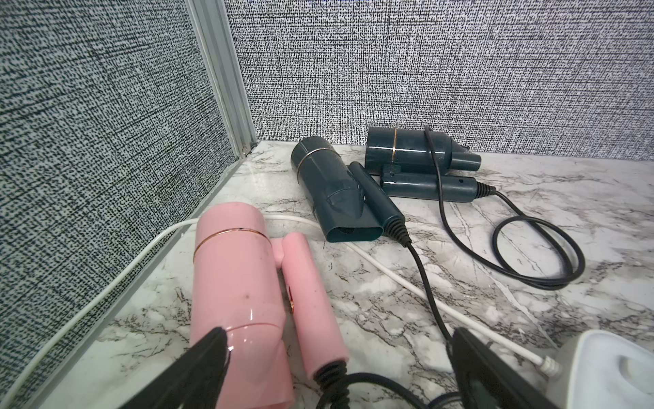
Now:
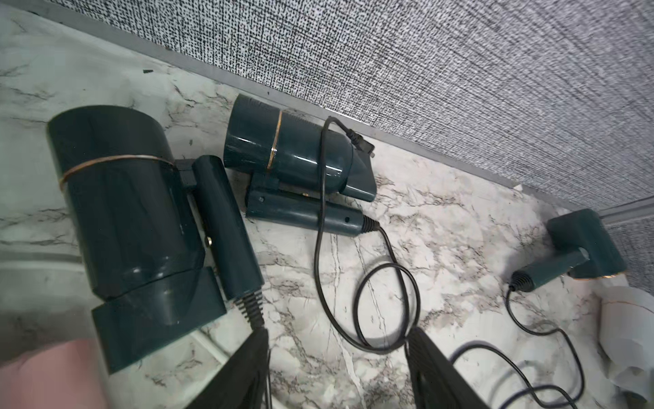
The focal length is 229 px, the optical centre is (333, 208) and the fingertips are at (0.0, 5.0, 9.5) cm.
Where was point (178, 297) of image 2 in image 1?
[356, 204]
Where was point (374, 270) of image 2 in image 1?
[504, 221]
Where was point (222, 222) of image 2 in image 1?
[369, 188]
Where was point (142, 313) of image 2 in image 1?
[339, 207]
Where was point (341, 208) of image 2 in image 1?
[453, 176]
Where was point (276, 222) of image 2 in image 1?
[403, 196]
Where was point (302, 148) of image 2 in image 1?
[414, 142]
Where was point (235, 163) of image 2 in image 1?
[370, 166]
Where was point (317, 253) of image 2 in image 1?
[442, 213]
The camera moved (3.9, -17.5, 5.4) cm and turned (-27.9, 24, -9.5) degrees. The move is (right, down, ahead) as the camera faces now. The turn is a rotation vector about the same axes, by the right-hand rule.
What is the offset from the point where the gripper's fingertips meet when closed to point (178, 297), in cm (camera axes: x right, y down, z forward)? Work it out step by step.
In image 1: (356, 204)
Lens distortion: small
Corrected for the turn = (356, 204) rotated by (27.9, -24, 9.5) degrees = (263, 73)
Parallax in y = 73 - 297 = -224 px
Pixels from centre = 73 - 208 = -135 px
Depth = (focal length * move down - pixels from centre * move ahead) / parallax = (229 * (-17.5) - (-135) * 5.4) / (-224) = (-4007.5 - (-729)) / (-224) = -3278.5 / (-224) = 14.6 cm
Right of the camera: about -10.0 cm
Down from the camera: about 5.4 cm
From the fingertips = (right, down, depth) - fingertips = (-10.0, 5.4, 14.6) - (0.0, 5.0, 9.5) = (-10.0, 0.4, 5.1) cm
Between the fingers? no
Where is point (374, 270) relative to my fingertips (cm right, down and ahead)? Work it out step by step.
In image 1: (504, 221)
Lens distortion: small
Corrected for the turn = (504, 221) rotated by (27.9, -24, 9.5) degrees = (395, 129)
Parallax in y = 129 - 270 = -141 px
Pixels from centre = 129 - 208 = -79 px
Depth = (focal length * move down - pixels from centre * move ahead) / parallax = (229 * (-17.5) - (-79) * 5.4) / (-141) = (-4007.5 - (-426.6)) / (-141) = -3580.9 / (-141) = 25.4 cm
Right of the camera: about 4.5 cm
Down from the camera: about 6.4 cm
From the fingertips = (right, down, depth) - fingertips = (4.5, 6.4, 25.4) - (0.0, 5.0, 9.5) = (4.5, 1.4, 15.9) cm
Between the fingers? no
